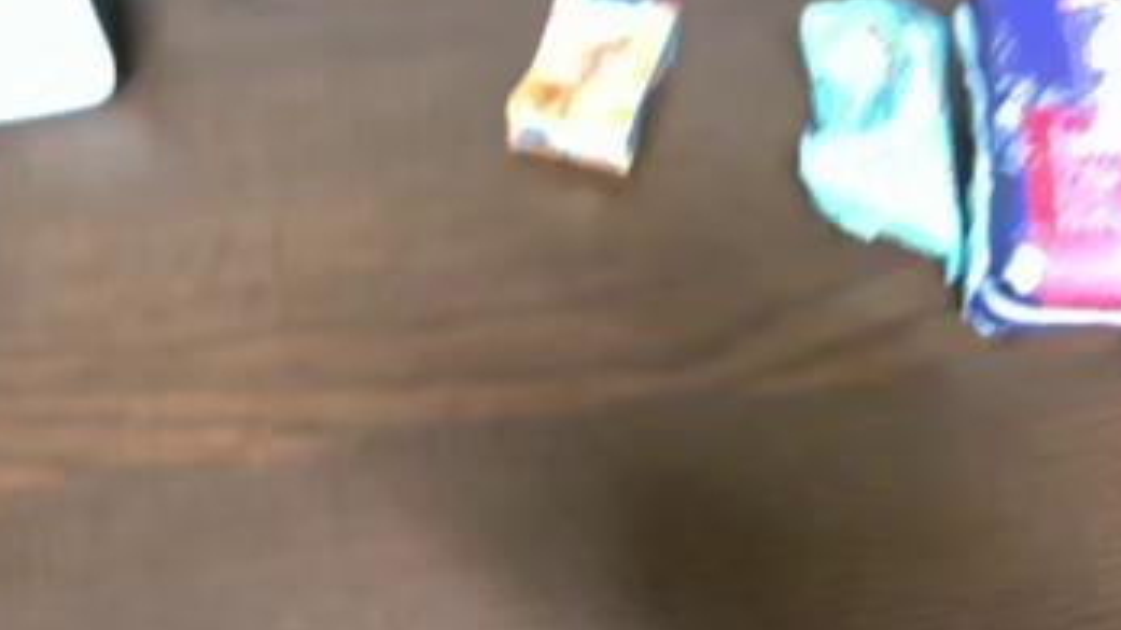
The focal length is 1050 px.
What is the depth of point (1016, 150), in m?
0.355
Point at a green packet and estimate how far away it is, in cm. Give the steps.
Position in the image: (877, 147)
Edges: (803, 142), (951, 130)
Span in pixels = sqrt((951 - 803)^2 + (142 - 130)^2) = 148 px
Physical span ≈ 5.4 cm
Depth = focal length * physical span / span in pixels = 1050 * 5.4 / 148 = 38.3 cm
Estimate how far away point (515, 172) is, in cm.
43.9
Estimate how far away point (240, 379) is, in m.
0.405
